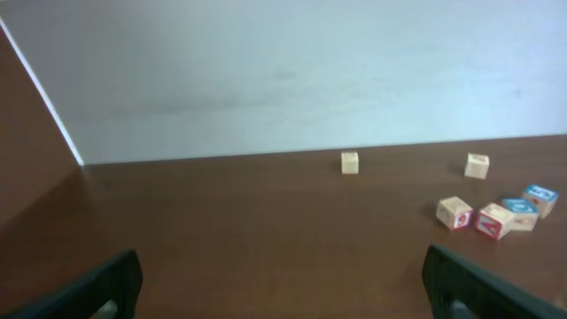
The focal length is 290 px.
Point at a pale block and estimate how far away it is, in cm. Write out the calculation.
Location: (479, 160)
Opposite edges: (475, 178), (479, 154)
Apparent span = √((479 − 475)² + (178 − 154)²) = 24 px
Actual span ≈ 4.1 cm
Distance = focal length × actual span ÷ apparent span = 290 × 4.1 ÷ 24 = 49.5 cm
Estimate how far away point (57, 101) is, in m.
0.642
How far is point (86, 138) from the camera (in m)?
0.686
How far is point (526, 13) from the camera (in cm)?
48.4
